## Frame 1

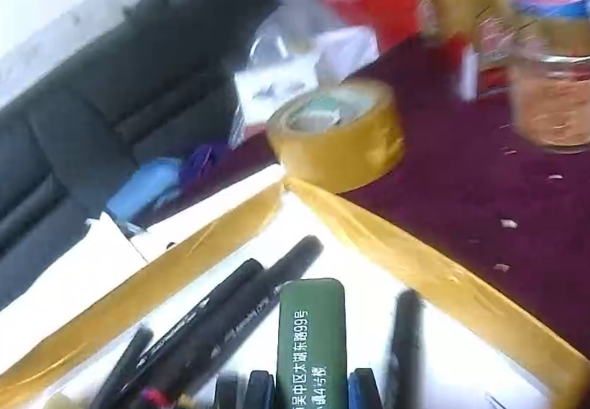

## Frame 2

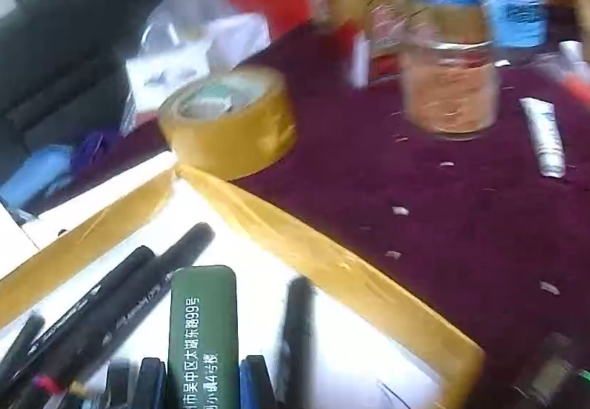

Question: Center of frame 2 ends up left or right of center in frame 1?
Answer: Right.

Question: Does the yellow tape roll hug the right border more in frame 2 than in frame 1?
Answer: No.

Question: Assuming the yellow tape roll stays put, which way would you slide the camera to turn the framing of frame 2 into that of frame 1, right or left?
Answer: Left.

